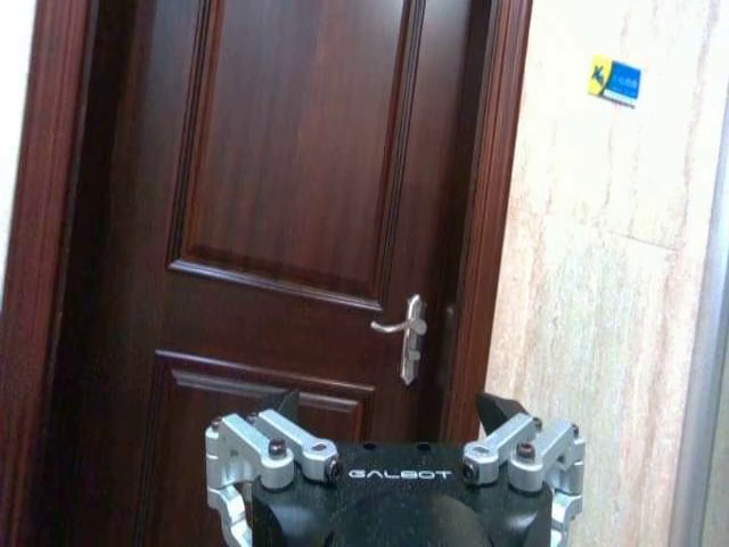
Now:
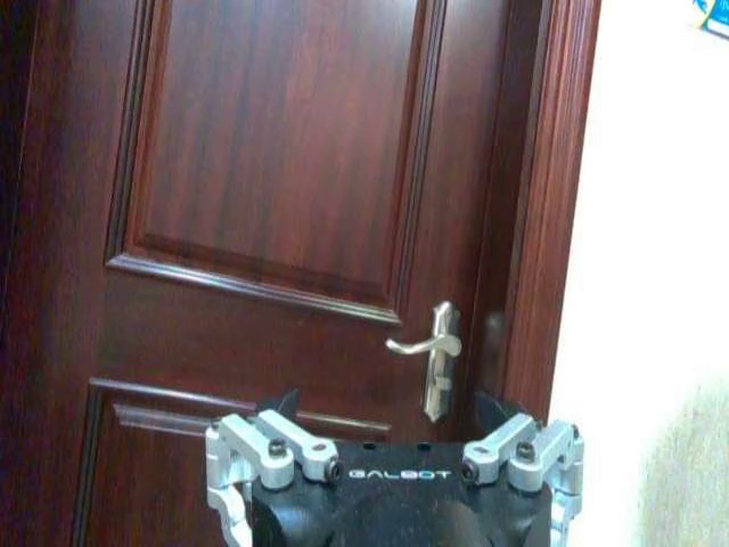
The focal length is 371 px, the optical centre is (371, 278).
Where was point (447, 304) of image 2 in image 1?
[417, 296]
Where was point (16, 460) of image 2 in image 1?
[105, 408]
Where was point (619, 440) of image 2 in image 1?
[540, 394]
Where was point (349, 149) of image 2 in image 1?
[344, 182]
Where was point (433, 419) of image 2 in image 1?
[407, 383]
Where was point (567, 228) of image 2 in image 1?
[500, 241]
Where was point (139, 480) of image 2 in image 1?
[190, 425]
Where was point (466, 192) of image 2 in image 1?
[431, 212]
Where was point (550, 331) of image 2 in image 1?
[488, 314]
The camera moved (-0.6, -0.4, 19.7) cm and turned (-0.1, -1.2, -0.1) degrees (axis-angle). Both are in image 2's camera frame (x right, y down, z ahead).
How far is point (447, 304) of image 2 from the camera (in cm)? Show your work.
Same point in image 1: (417, 296)
Lens distortion: small
Without the rotation = (417, 296) rotated by (0.1, 1.2, 0.1) degrees = (425, 295)
Disparity in x = 425 - 447 = -22 px
Pixels from centre = 425 - 371 = 54 px
Depth = (focal length × move right - pixels from centre × move ahead) / disparity = (371 × (-0.6) - 54 × 19.7) / (-22) = (-222.6 - 1063.8) / (-22) = -1286.4 / (-22) = 58.5 cm
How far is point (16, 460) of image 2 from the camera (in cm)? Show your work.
Same point in image 1: (105, 408)
Lens distortion: small, but non-square pixels can throw off triangulation
Estimated depth ≈ 48.5 cm
